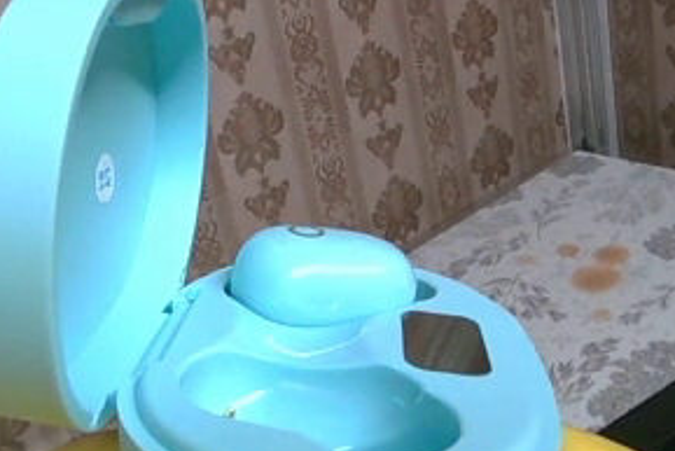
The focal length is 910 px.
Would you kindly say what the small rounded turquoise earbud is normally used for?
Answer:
It is normally worn in the ear to listen to audio.
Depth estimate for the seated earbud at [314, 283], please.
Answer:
approximately 0.096 metres
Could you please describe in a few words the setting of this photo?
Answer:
Indoors, near a patterned wall
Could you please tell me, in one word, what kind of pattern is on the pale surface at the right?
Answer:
Floral
